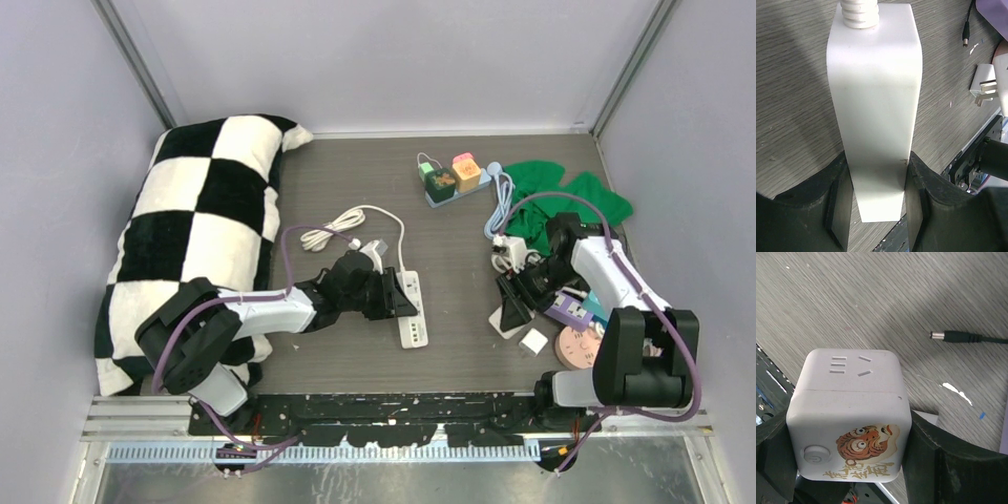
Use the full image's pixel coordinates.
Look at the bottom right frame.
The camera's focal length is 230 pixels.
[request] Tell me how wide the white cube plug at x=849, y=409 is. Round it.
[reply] around 5 cm
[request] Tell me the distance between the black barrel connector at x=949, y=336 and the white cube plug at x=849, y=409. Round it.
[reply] around 10 cm
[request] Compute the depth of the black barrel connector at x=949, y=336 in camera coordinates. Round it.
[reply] around 16 cm
